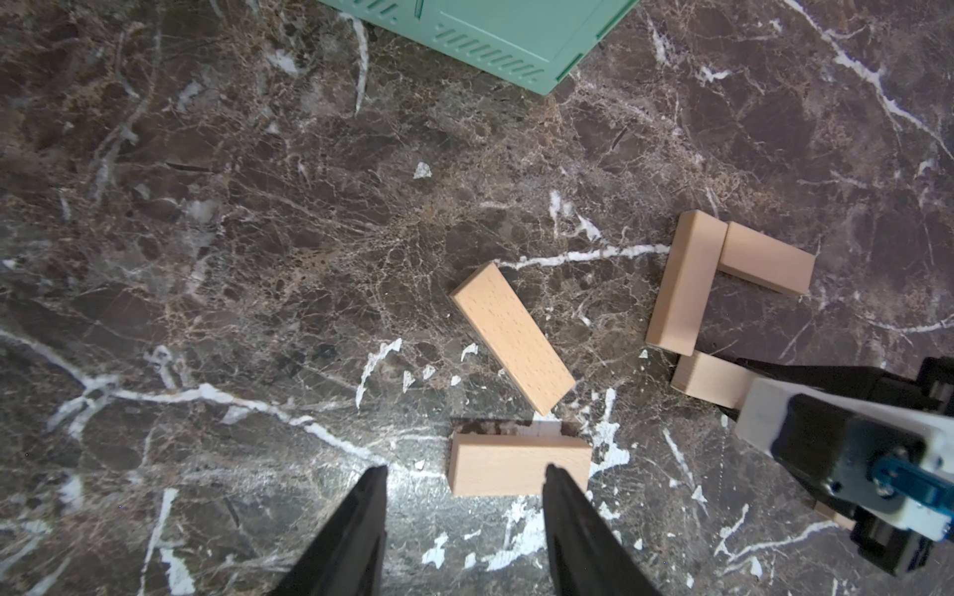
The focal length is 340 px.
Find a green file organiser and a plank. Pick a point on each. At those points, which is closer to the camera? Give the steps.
Green file organiser: at (524, 40), depth ≈ 16.4 cm
Plank: at (485, 299), depth ≈ 18.9 cm
Comparison: 16.4 < 18.9
Closer to the camera: green file organiser
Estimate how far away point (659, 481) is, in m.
0.248
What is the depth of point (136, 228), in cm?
15.6
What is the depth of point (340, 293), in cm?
18.2
